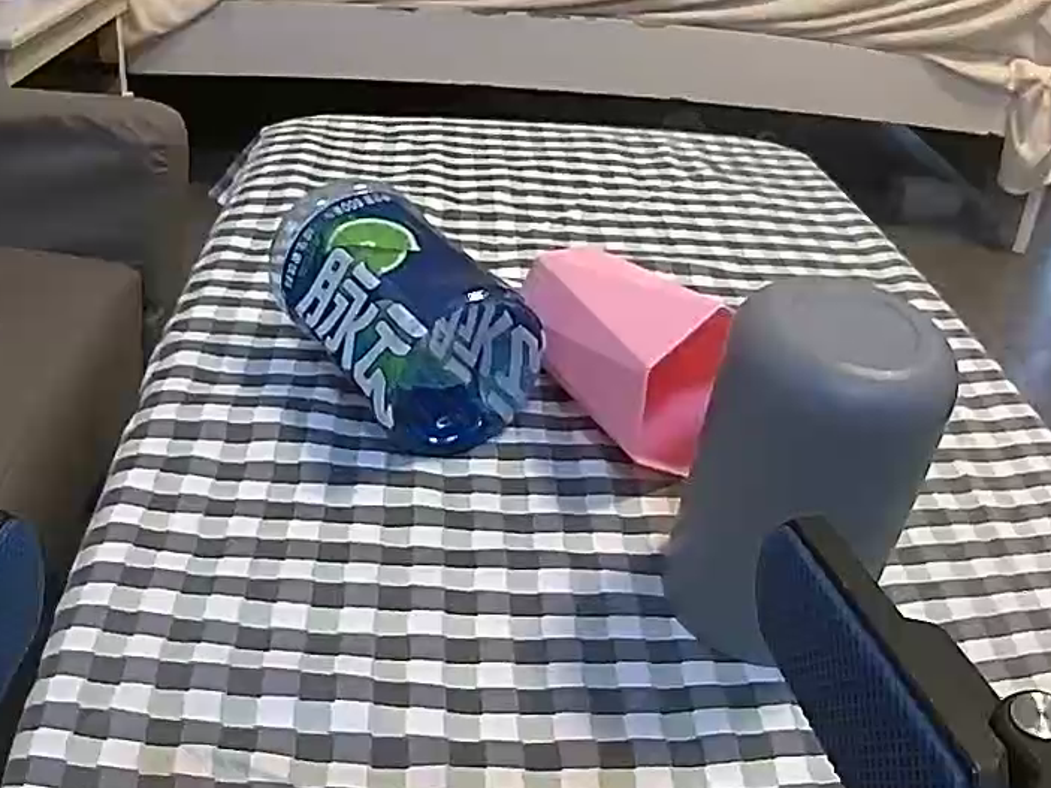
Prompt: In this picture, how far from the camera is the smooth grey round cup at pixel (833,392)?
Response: roughly 21 cm

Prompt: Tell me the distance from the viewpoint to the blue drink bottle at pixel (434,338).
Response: roughly 30 cm

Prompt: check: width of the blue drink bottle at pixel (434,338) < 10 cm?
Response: yes

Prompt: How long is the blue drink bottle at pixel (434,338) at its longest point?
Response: roughly 12 cm

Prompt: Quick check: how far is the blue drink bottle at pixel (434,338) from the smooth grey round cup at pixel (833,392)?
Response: roughly 14 cm

